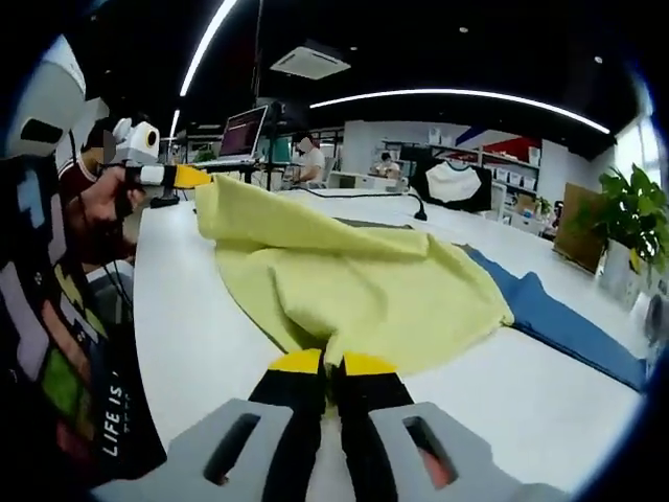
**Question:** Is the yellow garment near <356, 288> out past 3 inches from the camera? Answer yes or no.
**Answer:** Yes

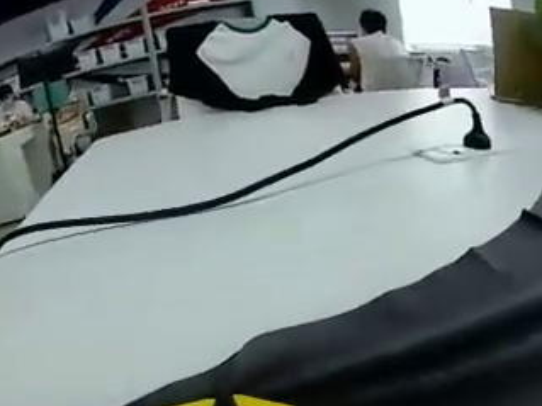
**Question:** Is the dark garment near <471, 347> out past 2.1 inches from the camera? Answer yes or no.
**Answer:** Yes

